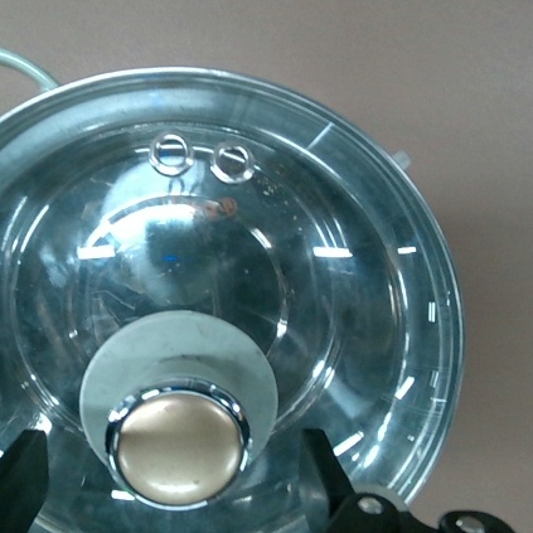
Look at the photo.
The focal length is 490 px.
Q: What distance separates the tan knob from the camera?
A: The tan knob sits about 14.9 cm away.
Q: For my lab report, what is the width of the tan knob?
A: Somewhere near 4.2 cm.
